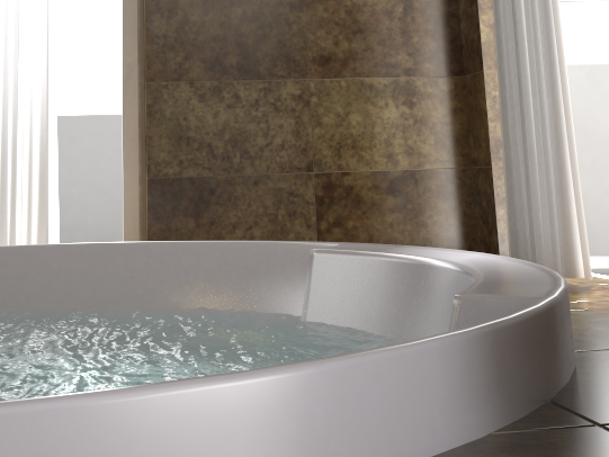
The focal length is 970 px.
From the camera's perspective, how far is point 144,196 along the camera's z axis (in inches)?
150

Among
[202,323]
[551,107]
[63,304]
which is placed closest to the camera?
[202,323]

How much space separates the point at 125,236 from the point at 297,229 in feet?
2.14

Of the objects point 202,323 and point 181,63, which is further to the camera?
point 181,63

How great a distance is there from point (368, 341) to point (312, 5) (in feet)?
7.60

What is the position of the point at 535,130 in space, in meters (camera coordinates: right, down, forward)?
(0.75, -0.32, 3.25)

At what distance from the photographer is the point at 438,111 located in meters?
3.91

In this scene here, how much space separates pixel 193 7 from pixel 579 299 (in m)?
1.79

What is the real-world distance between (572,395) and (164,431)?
0.51 meters

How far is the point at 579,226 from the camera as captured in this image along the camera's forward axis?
3.04 metres

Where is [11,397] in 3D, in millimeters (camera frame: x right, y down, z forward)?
(-378, 211, 1338)

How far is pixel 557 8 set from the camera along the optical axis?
9.93ft

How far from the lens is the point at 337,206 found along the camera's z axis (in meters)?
3.84

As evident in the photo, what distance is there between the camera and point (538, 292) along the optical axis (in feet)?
3.90

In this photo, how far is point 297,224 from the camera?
381cm

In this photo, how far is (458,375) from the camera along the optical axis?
89cm

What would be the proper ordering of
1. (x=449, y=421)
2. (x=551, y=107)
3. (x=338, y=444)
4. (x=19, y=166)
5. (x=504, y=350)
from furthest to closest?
(x=19, y=166) → (x=551, y=107) → (x=504, y=350) → (x=449, y=421) → (x=338, y=444)

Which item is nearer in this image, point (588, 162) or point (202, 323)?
point (202, 323)

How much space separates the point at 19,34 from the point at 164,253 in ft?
5.49

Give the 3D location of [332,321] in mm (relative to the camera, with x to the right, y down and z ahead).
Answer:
(50, 161, 1905)

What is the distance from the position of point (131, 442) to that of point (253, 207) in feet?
10.1

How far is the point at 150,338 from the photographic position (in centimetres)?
178
